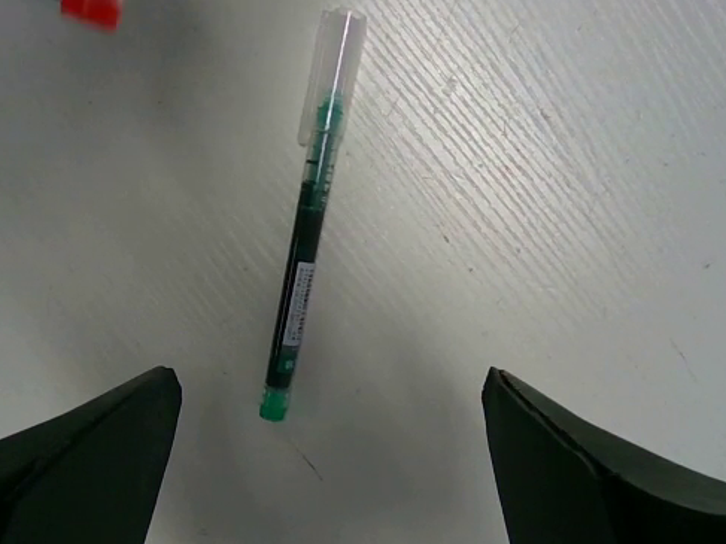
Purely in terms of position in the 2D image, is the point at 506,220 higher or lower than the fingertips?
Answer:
higher
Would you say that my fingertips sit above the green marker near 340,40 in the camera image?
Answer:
no
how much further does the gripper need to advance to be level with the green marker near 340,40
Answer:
0.114 m
